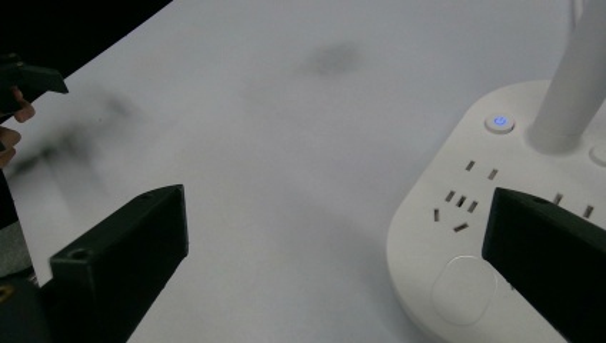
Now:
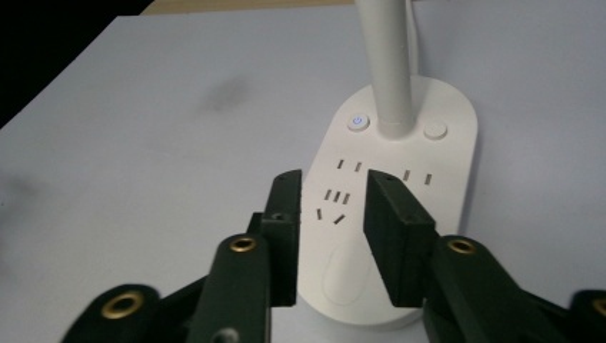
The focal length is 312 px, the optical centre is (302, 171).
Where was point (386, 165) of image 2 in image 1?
[532, 180]
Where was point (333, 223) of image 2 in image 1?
[453, 230]
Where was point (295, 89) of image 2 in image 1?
[413, 69]
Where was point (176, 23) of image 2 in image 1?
out of view
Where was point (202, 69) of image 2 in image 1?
[310, 27]
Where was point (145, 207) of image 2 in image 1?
[231, 156]
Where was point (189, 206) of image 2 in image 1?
[277, 166]
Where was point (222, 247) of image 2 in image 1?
on the gripper
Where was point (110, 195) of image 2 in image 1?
[198, 135]
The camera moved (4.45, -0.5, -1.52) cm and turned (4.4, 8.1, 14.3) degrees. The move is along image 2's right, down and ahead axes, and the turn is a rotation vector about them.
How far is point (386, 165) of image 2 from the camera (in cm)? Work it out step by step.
Same point in image 1: (532, 180)
Lens distortion: small
With the camera's turn undone = (532, 180) rotated by (-4.4, -8.1, -14.3) degrees = (469, 155)
Disparity in x = 469 - 386 = 83 px
Pixels from centre = 469 - 302 = 167 px
Depth = (focal length × move right - pixels from centre × move ahead) / disparity = (312 × 4.45 - 167 × (-1.52)) / 83 = (1388.4 - (-253.84)) / 83 = 1642.24 / 83 = 19.8 cm
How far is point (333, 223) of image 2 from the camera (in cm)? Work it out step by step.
Same point in image 1: (453, 230)
Lens distortion: small
With the camera's turn undone = (453, 230) rotated by (-4.4, -8.1, -14.3) degrees = (416, 218)
Disparity in x = 416 - 333 = 83 px
Pixels from centre = 416 - 302 = 114 px
Depth = (focal length × move right - pixels from centre × move ahead) / disparity = (312 × 4.45 - 114 × (-1.52)) / 83 = (1388.4 - (-173.28)) / 83 = 1561.68 / 83 = 18.8 cm
